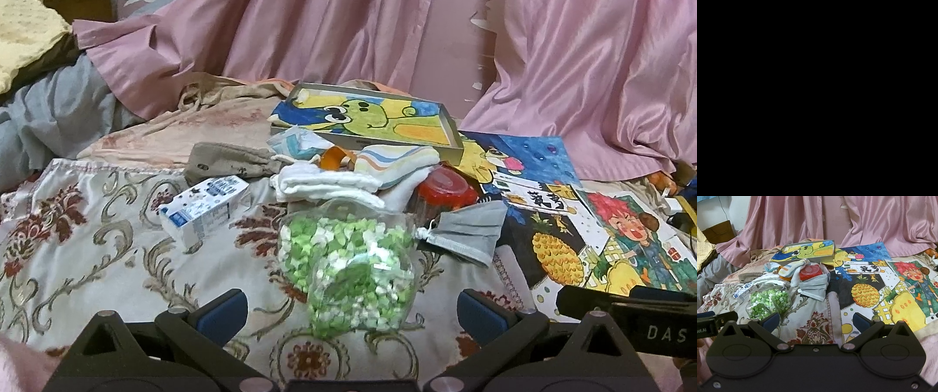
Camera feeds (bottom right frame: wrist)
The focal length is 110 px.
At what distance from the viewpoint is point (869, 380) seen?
0.114 ft

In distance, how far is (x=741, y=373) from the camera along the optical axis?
33 millimetres

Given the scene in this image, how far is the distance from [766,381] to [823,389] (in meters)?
0.024

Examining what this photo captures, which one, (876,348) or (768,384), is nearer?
(768,384)

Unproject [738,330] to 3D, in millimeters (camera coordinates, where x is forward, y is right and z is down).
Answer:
(66, -61, 27)

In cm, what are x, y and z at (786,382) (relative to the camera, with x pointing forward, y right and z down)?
(3.5, -1.4, 3.6)

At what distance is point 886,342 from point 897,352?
0.038 ft

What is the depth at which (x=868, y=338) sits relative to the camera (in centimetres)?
6.6

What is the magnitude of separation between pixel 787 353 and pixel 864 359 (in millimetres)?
41

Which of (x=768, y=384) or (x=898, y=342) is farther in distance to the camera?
(x=898, y=342)

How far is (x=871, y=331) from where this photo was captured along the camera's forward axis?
0.243 ft

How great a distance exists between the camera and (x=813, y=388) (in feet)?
0.111

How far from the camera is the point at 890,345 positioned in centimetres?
5.3

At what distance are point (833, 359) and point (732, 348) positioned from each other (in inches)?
2.32

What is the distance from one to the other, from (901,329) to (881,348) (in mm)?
42

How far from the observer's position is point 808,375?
40 mm

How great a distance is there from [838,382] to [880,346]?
0.033 metres

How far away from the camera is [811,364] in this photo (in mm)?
46

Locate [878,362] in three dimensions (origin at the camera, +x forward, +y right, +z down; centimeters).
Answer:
(4.3, 3.0, 3.3)

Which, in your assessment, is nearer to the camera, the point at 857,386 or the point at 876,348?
the point at 857,386

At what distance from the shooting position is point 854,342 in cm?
6.3
